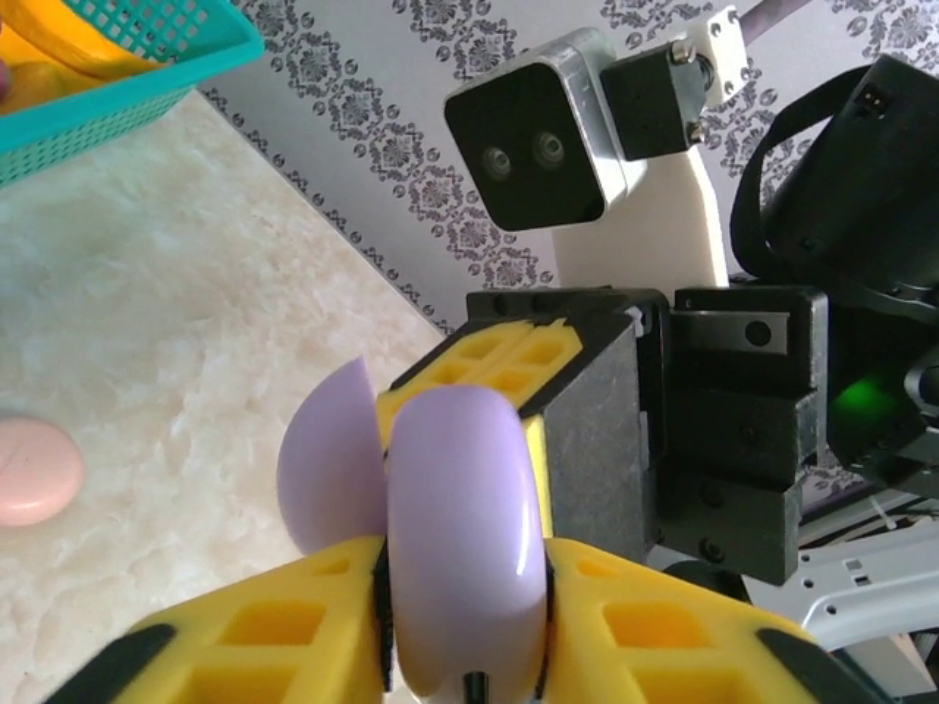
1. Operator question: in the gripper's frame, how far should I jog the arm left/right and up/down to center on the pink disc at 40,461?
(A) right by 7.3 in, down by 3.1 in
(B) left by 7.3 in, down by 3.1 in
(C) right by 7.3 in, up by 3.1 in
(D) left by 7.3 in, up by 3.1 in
(B)
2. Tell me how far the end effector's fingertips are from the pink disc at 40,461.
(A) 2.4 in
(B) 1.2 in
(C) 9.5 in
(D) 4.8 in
(C)
